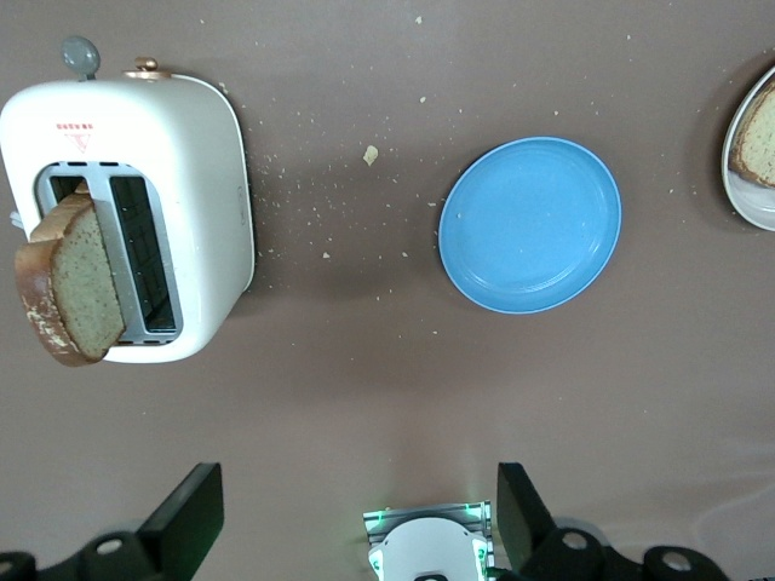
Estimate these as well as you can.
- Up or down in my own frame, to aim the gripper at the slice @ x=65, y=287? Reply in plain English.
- To aim directly at the slice @ x=65, y=287, the end effector must shift, in its own frame, up.
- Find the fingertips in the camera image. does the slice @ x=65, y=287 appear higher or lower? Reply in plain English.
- The slice @ x=65, y=287 is higher in the camera image.
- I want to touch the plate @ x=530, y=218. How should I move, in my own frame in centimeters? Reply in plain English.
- The end effector reaches the plate @ x=530, y=218 with its fingertips after moving 16.3 cm right, 11.6 cm up and 36.4 cm forward.
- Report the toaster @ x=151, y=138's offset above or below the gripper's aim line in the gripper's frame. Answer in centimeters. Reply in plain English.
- In the tool frame, the vertical correction needed to align with the toaster @ x=151, y=138 is 15.7 cm up.
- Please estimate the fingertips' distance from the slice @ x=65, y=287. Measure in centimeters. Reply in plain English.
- Straight-line range from the fingertips to the slice @ x=65, y=287: 25.5 cm.
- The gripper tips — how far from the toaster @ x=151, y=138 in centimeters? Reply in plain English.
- Distance from the claw tips to the toaster @ x=151, y=138 is estimated at 28.0 cm.
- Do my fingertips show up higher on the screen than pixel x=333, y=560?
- Yes.
